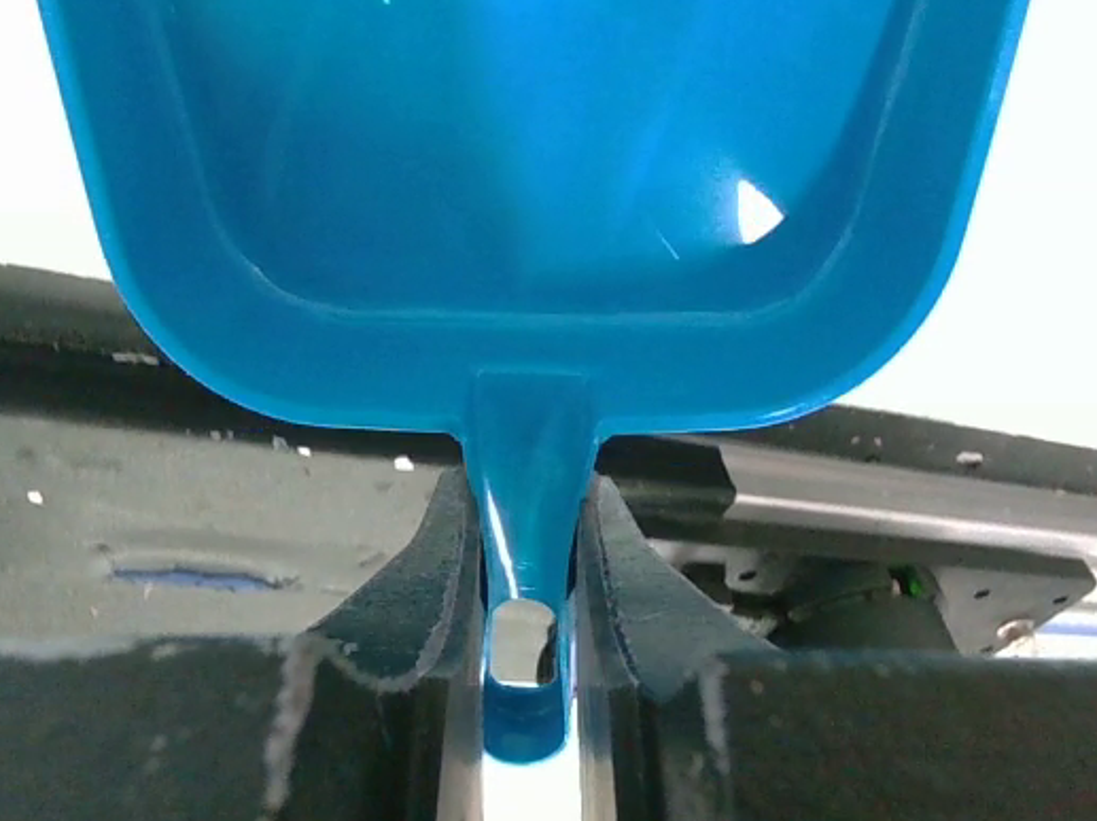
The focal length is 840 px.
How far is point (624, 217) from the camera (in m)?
0.132
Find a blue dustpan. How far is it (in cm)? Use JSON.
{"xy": [446, 160], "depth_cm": 12.8}
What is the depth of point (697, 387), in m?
0.125
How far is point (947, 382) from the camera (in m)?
0.227
